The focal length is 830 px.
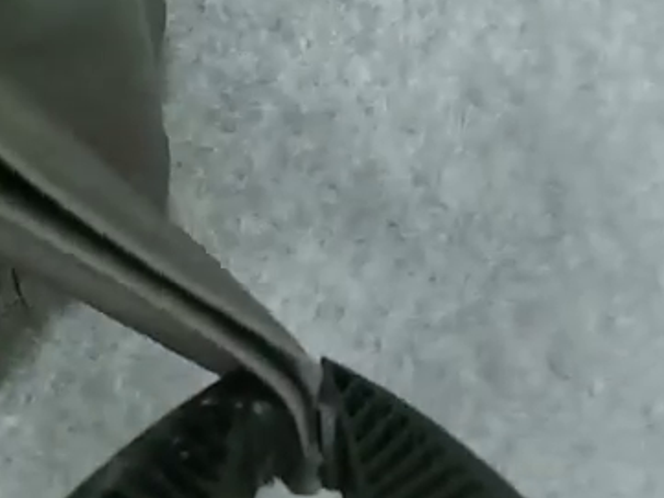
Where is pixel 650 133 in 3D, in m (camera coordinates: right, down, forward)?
(0.133, -0.049, 0.348)

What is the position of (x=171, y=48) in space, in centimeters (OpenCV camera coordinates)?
(-4.7, -5.9, 25.0)

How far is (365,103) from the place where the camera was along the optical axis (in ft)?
0.929

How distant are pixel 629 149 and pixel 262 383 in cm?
26.2

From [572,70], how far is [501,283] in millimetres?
88

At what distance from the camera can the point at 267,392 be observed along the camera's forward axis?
127mm

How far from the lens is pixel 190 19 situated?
0.251 m

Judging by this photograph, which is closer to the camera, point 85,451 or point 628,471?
point 85,451

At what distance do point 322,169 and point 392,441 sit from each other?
17.3 cm

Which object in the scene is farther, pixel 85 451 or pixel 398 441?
pixel 85 451

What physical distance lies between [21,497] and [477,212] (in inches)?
7.12

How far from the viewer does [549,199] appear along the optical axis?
0.328 metres

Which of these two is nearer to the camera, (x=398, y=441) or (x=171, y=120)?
(x=398, y=441)

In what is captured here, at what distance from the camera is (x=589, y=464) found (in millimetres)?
350

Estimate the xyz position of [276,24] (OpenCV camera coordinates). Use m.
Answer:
(-0.017, -0.070, 0.265)

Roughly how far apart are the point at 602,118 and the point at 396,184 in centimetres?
10.2

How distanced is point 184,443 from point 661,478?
31.9cm

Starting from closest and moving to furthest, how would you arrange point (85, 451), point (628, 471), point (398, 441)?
1. point (398, 441)
2. point (85, 451)
3. point (628, 471)

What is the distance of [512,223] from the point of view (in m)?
0.320

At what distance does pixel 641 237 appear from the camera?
0.353 metres

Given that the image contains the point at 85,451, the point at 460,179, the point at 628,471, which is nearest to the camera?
the point at 85,451

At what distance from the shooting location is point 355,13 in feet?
0.911

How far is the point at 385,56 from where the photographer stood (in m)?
0.285
